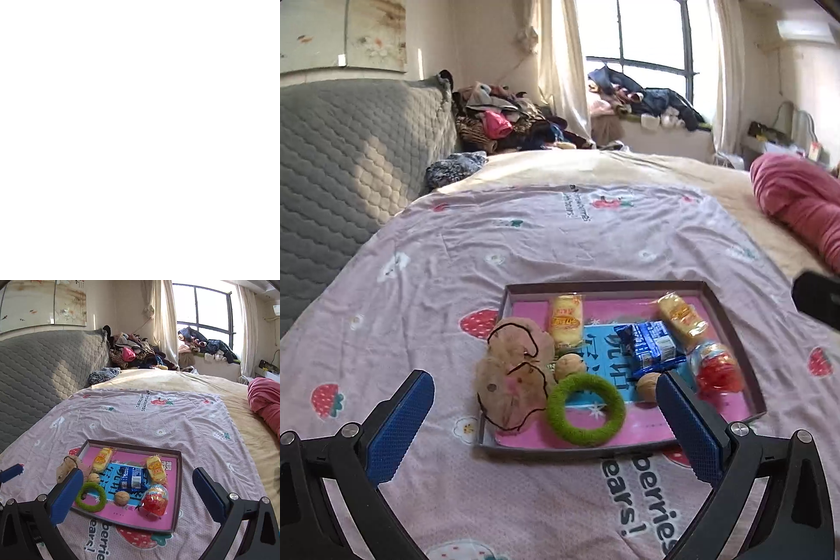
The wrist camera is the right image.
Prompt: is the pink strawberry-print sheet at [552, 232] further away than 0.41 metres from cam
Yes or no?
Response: yes

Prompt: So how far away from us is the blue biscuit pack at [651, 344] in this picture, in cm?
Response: The depth is 28.8 centimetres.

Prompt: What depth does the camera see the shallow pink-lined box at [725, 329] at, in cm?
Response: Depth: 30.9 centimetres.

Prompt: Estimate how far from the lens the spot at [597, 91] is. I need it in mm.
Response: Somewhere near 2162 millimetres.

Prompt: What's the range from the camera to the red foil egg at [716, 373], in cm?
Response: That's 22.8 centimetres.

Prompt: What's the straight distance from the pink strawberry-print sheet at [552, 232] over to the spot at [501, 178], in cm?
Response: Around 56.8 centimetres.

